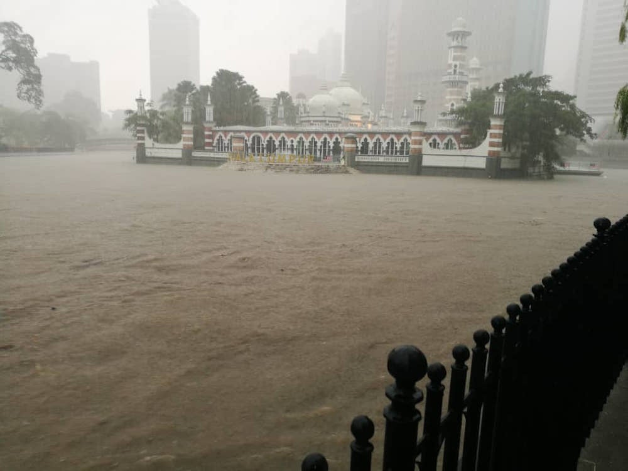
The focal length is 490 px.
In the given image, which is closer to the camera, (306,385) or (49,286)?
(306,385)

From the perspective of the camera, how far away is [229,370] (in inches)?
140

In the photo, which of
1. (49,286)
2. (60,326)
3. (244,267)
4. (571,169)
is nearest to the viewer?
(60,326)

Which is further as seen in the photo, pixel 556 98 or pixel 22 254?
pixel 556 98

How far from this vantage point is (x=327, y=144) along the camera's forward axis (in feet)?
133

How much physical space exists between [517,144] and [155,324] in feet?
103

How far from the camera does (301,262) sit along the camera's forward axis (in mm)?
6871

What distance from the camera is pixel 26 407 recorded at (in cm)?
301

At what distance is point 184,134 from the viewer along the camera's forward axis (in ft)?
129

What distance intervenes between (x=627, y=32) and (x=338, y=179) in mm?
20239

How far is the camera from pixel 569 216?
12.5 metres

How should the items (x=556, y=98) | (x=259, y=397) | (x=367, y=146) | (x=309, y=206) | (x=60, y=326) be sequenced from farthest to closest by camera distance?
(x=367, y=146)
(x=556, y=98)
(x=309, y=206)
(x=60, y=326)
(x=259, y=397)

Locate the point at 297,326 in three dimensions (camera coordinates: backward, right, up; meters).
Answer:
(-4.45, -0.15, -0.83)

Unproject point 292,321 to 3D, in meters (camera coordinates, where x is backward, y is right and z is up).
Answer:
(-4.56, -0.20, -0.80)

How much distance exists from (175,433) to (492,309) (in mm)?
3501

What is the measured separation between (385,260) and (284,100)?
6011 centimetres

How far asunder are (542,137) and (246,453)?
103ft

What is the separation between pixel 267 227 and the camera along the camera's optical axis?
9.73 meters

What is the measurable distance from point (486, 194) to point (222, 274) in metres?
14.5

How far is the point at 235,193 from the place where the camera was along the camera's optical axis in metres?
16.8

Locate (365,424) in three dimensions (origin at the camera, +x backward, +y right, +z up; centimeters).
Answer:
(-118, 12, -45)

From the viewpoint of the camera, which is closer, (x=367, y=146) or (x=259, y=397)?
(x=259, y=397)

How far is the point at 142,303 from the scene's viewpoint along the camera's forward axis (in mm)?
4973
